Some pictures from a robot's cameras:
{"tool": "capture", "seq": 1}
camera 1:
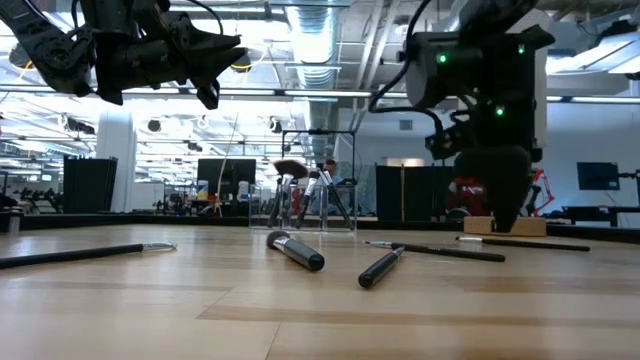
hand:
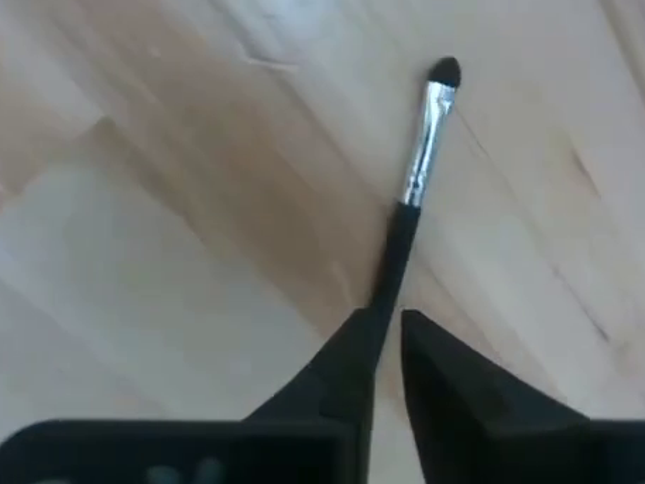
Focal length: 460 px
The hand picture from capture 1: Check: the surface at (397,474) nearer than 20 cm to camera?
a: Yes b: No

a

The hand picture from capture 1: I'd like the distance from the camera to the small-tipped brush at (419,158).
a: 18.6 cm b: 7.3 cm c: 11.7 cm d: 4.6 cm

c

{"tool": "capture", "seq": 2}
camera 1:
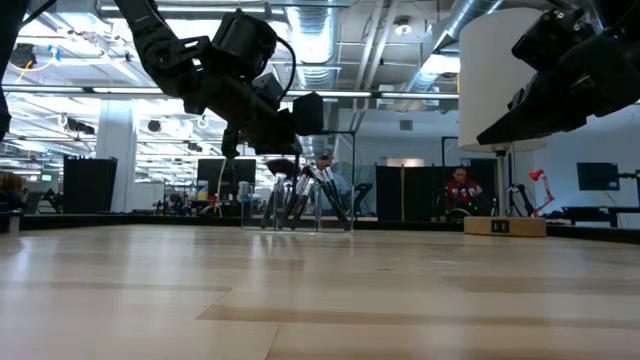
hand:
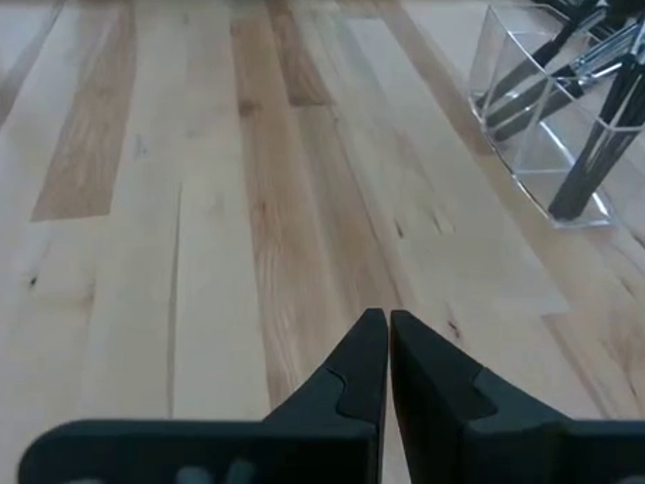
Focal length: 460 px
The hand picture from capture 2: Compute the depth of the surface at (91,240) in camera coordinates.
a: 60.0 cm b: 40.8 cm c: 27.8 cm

c

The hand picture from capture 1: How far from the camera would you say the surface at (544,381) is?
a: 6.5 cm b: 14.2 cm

b

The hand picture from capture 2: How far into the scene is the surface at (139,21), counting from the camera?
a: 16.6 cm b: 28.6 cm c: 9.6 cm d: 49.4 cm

d

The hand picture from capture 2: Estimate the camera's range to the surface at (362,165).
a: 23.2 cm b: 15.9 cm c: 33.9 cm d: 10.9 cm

c

